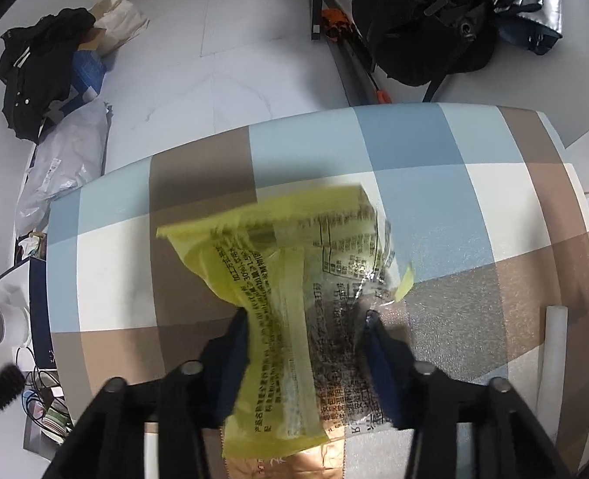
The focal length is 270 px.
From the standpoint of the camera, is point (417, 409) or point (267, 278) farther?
point (267, 278)

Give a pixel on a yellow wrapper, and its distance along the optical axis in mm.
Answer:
[289,277], 100 mm

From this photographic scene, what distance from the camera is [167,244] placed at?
13.0 centimetres

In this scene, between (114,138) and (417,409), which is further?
(114,138)

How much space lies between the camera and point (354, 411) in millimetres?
102

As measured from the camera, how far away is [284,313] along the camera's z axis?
0.325 feet

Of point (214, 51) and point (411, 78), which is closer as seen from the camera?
point (411, 78)

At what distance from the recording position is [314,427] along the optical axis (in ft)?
0.286

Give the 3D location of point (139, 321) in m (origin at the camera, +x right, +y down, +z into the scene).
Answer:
(-0.082, 0.042, 0.121)

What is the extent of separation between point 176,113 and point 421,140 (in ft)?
2.469

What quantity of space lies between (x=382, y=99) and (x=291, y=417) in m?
0.741

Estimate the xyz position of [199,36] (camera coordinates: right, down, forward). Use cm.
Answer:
(-38.0, -80.1, 78.8)

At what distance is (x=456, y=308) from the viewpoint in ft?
0.384

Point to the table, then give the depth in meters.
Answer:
(438, 198), 0.131 meters

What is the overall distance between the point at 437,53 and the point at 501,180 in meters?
0.227

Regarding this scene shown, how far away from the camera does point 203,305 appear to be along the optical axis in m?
0.122

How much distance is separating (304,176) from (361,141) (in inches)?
1.55

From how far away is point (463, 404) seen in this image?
0.194 feet

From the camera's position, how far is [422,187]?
13.3 centimetres
